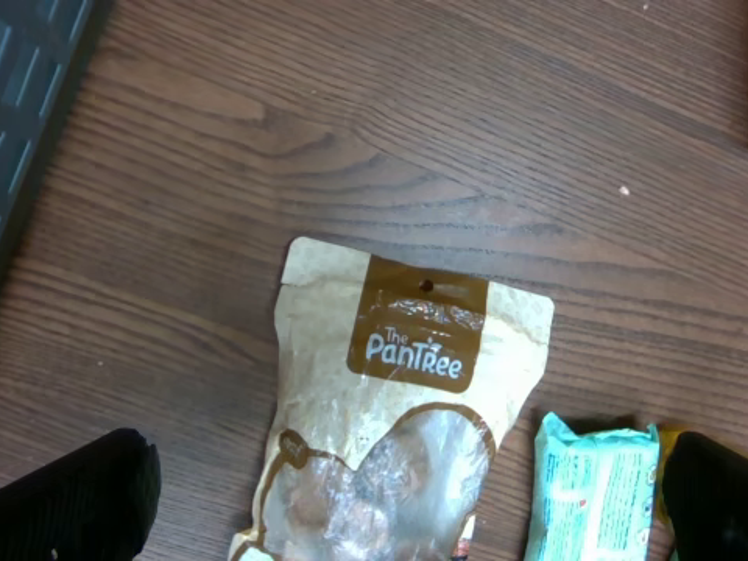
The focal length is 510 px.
The forward distance from the fingertips along the gripper's axis to the Pantree pouch at pixel <413, 343> is 157 mm.
To line the gripper up with the Pantree pouch at pixel <413, 343>, it needs to move 10 mm right.
